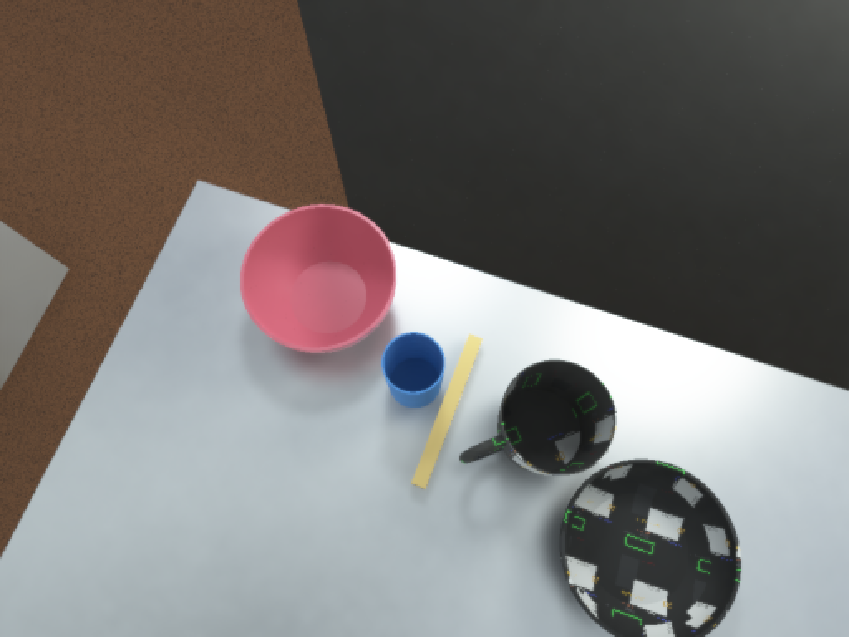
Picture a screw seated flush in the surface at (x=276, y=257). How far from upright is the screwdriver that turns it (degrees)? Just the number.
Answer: 60
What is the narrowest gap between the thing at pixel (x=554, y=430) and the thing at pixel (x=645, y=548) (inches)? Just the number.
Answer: 0.5
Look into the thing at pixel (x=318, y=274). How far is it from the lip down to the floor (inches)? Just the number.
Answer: 2.4
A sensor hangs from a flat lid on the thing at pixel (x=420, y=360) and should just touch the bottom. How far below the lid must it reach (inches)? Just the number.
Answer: 3.2
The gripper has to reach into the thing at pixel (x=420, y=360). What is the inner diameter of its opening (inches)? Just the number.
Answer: 2.1
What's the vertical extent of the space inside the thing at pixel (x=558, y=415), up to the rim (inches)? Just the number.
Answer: 3.6
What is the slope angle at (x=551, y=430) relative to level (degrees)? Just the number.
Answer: 0
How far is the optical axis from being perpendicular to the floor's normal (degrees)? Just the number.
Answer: 72
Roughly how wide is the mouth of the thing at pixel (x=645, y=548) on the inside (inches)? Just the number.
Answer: 5.8
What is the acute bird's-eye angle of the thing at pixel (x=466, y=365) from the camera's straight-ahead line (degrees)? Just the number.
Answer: 22
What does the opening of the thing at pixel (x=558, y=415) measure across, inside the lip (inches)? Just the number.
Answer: 3.7
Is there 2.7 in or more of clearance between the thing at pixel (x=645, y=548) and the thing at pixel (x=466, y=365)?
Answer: Yes.
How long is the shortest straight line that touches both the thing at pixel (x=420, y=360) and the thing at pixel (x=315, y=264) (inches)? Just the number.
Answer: 1.0
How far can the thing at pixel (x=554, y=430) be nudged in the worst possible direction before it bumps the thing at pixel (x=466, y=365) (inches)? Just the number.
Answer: 1.1
